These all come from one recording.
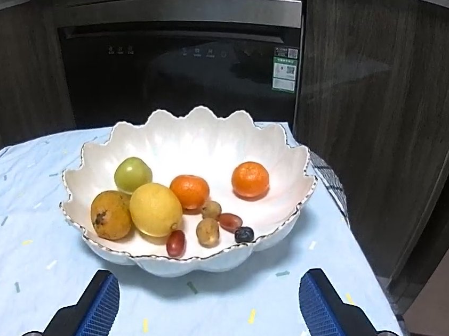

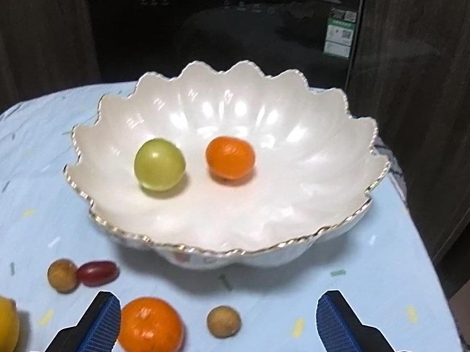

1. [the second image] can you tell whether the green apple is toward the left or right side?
Left.
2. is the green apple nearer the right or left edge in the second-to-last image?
Left.
